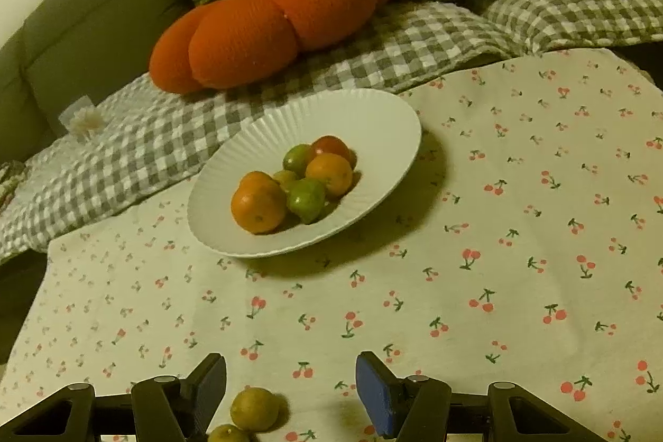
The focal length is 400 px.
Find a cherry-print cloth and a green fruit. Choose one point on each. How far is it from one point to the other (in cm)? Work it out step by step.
Cherry-print cloth: pixel (542, 248), depth ≈ 20.7 cm
Green fruit: pixel (306, 195), depth ≈ 27.7 cm
Gap across the image ≈ 14.8 cm
Depth gap = 27.7 - 20.7 = 7.0 cm
Straight-line distance = √(gap across the image² + depth gap²) = √(14.8² + 7.0²) = 16.4 cm
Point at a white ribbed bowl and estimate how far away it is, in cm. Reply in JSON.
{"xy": [377, 124], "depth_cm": 32.0}
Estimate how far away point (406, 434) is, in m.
0.071
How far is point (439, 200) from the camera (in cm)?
27.1
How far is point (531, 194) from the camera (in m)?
0.234
